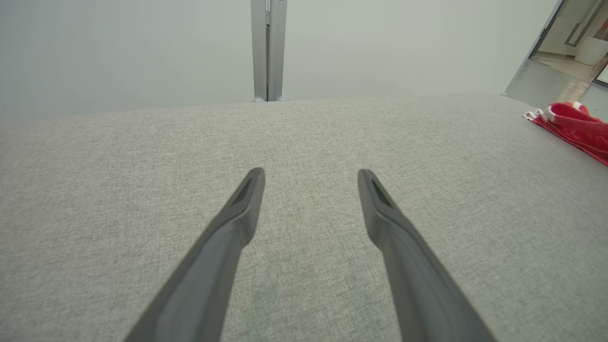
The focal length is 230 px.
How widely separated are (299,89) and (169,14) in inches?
13.09

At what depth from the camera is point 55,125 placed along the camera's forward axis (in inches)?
9.04

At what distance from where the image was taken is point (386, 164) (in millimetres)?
221

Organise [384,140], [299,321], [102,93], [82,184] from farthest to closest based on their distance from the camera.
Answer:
[102,93] → [384,140] → [82,184] → [299,321]

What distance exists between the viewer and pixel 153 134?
228 mm

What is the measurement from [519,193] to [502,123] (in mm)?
187

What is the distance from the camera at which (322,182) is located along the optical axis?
0.192 meters

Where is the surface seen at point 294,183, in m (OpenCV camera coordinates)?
(-0.007, 0.016, 0.188)

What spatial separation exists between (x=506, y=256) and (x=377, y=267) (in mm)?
99

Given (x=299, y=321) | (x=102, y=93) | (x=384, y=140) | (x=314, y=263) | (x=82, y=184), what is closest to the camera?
(x=299, y=321)

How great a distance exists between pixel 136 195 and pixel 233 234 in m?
0.130

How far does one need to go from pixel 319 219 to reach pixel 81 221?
15.5 centimetres

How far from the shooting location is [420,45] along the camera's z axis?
0.674 meters

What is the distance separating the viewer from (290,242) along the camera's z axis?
147 millimetres

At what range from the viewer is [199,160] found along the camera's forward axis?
19.9 centimetres

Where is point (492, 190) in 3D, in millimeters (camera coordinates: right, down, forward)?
(174, 25, 209)

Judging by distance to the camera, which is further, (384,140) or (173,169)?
(384,140)

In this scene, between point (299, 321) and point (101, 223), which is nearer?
point (299, 321)

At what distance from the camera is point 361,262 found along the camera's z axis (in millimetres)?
142

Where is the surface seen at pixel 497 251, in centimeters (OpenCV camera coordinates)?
(13.7, 6.2, 15.9)

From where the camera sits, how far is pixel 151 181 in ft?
0.574

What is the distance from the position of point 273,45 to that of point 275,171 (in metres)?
0.462

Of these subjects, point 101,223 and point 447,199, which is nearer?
point 101,223
